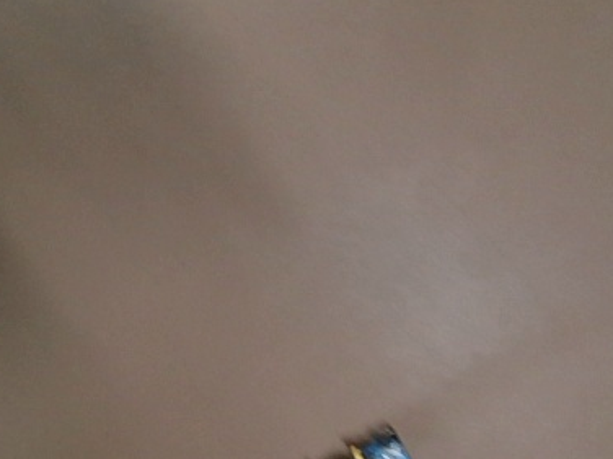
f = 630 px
the surface at (x=204, y=311) distance from viewpoint: 49.9 centimeters.
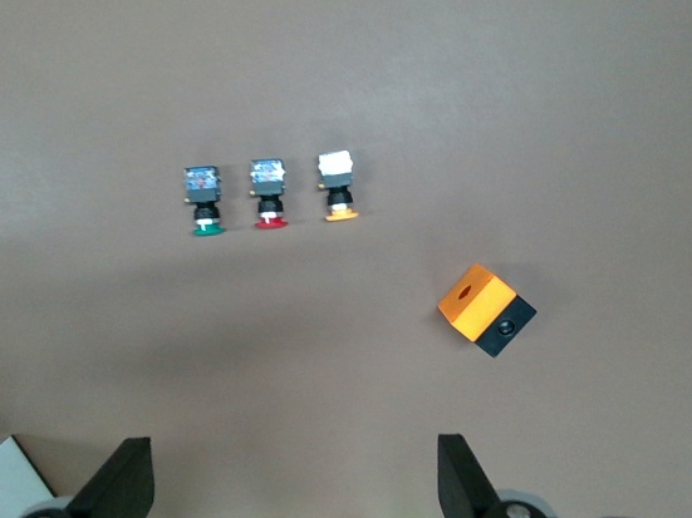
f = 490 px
the surface at (x=681, y=84) distance from viewpoint: 56.8 centimeters.
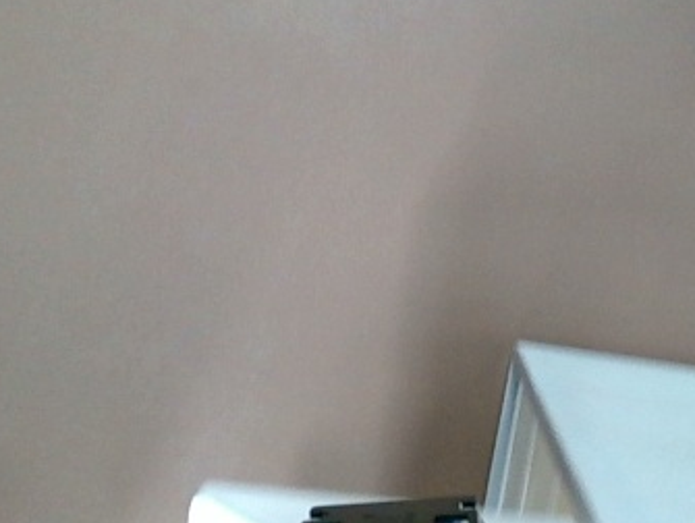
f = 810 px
the surface at (x=63, y=34) distance from viewpoint: 49.9 centimeters.
